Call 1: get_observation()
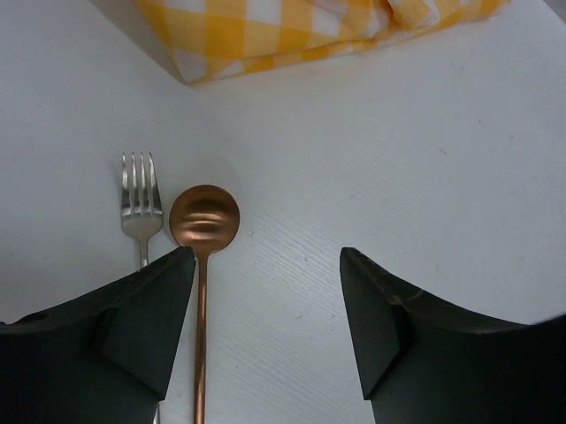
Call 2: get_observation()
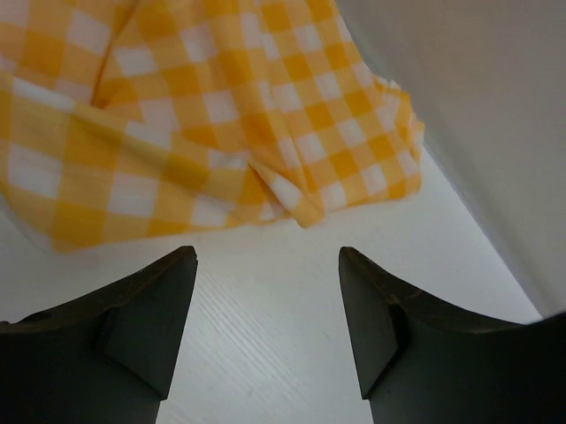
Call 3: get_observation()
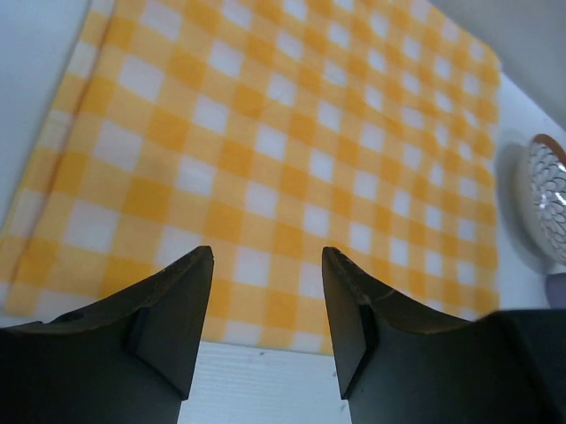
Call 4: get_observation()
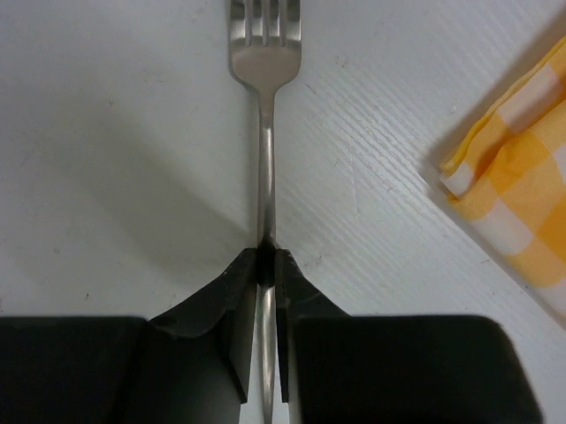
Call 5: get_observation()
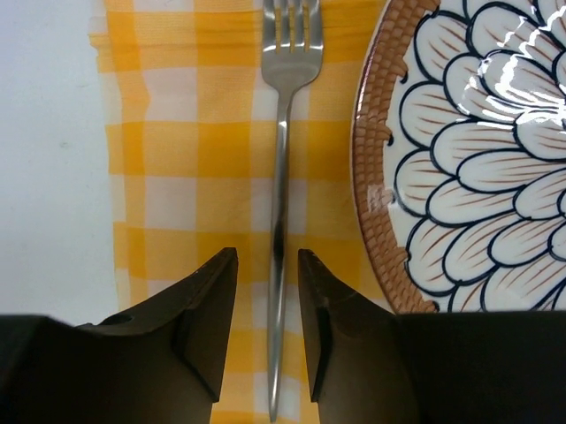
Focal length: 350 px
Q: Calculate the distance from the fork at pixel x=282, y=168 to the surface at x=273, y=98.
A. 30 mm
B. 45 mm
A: A.
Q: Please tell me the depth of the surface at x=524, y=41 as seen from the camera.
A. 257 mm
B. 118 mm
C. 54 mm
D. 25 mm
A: B.
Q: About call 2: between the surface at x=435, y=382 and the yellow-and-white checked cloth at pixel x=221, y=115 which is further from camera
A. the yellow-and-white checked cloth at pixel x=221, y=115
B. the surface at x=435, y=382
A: A.
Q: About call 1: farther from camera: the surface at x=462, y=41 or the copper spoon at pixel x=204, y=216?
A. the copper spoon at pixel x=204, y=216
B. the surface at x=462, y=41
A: B.
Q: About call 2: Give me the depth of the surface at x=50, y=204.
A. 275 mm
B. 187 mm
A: B.
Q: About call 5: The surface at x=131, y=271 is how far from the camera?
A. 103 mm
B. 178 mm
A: B.
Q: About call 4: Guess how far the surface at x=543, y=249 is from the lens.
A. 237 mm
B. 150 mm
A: B.
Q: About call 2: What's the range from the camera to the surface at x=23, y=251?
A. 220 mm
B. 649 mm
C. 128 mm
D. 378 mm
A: A.
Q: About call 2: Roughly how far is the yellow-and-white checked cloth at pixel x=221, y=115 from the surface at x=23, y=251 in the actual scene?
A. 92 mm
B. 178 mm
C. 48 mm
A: B.
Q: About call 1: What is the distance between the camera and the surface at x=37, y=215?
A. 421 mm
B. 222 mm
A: B.
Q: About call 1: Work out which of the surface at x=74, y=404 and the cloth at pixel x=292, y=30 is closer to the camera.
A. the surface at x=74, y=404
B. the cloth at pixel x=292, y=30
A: A.
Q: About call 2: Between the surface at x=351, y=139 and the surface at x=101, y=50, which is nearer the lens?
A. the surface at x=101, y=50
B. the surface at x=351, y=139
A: A.
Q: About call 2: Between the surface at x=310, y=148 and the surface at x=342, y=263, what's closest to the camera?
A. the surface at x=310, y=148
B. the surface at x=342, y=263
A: B.
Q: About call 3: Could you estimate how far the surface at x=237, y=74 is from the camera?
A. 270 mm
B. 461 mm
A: A.
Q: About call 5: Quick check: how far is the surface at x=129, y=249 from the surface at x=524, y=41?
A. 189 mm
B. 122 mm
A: A.
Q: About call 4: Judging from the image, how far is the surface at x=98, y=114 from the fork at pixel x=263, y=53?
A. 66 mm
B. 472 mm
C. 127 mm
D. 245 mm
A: A.
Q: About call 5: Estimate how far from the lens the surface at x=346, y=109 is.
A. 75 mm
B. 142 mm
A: B.
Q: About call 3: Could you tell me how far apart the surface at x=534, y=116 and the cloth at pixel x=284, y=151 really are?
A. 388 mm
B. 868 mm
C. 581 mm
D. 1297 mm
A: C.
